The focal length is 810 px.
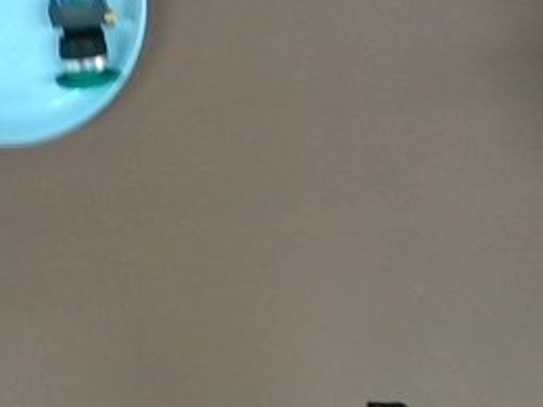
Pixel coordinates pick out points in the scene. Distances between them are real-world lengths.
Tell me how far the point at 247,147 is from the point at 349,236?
0.101 meters

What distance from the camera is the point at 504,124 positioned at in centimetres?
55.4

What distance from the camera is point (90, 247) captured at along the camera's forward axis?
1.852ft

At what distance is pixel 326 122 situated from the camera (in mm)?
539

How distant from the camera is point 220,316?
0.602m

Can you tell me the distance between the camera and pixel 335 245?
58.5 cm

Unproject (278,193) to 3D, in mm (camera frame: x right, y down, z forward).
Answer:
(4, -8, 560)

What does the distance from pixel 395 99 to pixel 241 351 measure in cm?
22.2

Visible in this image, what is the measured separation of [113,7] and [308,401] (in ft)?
1.120

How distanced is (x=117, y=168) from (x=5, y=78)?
3.76 inches

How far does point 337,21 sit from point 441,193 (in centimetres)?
14.6

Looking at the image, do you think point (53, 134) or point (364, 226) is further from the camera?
point (364, 226)

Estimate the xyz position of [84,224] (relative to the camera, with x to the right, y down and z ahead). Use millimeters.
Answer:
(-130, 14, 555)

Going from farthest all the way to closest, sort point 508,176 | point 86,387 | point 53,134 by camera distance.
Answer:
point 86,387 > point 508,176 > point 53,134

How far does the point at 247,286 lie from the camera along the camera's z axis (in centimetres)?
59.3

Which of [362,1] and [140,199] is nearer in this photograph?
[362,1]

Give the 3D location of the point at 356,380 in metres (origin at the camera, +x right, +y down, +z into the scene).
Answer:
(0.062, 0.133, 0.643)

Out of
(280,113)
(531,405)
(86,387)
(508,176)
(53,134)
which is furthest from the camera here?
(531,405)

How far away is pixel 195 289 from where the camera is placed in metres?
0.589

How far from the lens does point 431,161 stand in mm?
562

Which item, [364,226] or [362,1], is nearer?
[362,1]

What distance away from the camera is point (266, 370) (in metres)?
0.630

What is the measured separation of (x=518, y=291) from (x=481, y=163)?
0.362 ft
